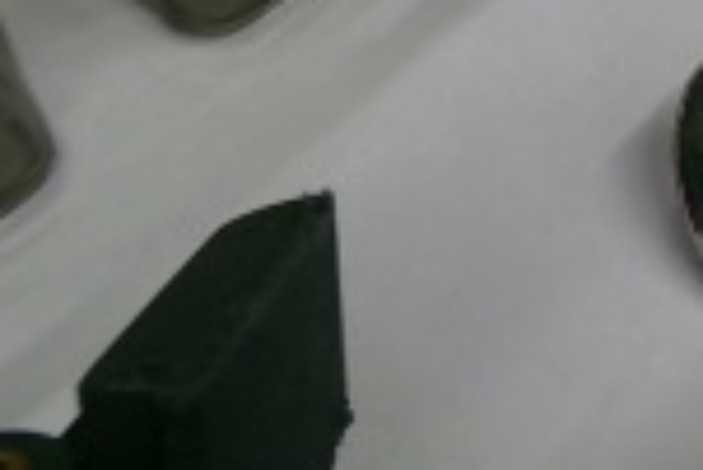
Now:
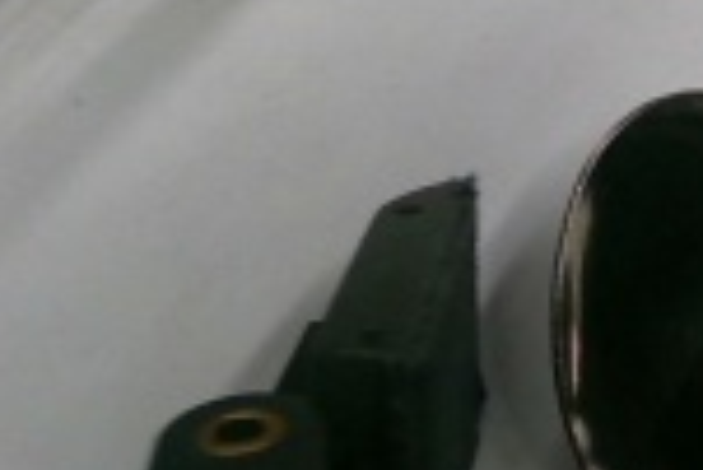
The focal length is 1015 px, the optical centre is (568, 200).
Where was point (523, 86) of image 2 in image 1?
[678, 49]
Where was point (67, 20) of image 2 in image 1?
out of view
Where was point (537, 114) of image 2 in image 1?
[687, 65]
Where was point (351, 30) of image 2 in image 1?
[566, 9]
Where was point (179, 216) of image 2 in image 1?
[462, 102]
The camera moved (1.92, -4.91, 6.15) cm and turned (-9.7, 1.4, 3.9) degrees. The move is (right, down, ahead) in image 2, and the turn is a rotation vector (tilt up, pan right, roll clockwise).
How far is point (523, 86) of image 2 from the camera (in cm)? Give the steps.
Match in image 1: (678, 49)
Lens distortion: small
Without the rotation = (678, 49) rotated by (9.7, -1.4, -3.9) degrees = (640, -139)
Parallax in y = -139 - 86 = -225 px
Pixels from centre = -139 - 200 = -339 px
Depth = (focal length * move down - pixels from centre * move ahead) / parallax = (1015 * (-4.91) - (-339) * 6.15) / (-225) = (-4983.65 - (-2084.85)) / (-225) = -2898.8 / (-225) = 12.9 cm
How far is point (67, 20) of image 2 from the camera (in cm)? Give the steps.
Match in image 1: out of view, so can't triangulate
Depth ~ 12.8 cm
